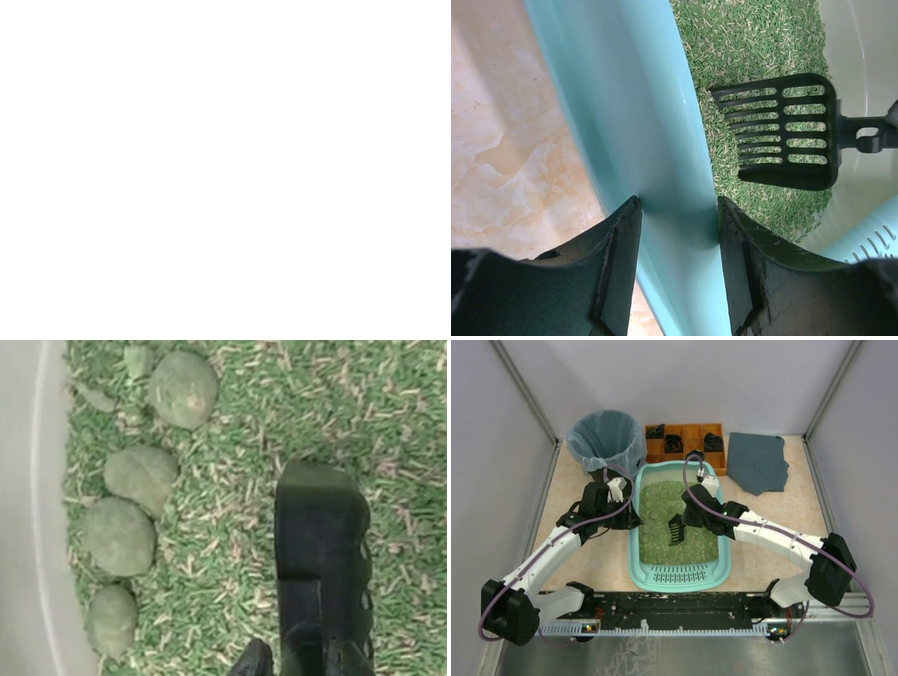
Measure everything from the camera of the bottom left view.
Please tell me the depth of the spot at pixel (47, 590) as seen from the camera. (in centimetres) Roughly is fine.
32
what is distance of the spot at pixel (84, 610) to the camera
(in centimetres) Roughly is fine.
32
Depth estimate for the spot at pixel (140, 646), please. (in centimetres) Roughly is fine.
31
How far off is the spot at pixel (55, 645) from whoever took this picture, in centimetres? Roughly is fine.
32
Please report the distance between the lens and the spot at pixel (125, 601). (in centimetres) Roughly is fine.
31
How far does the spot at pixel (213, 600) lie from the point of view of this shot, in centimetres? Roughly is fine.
29
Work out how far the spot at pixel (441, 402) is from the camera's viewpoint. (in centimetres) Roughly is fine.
25
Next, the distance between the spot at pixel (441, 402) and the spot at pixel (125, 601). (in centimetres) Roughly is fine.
16
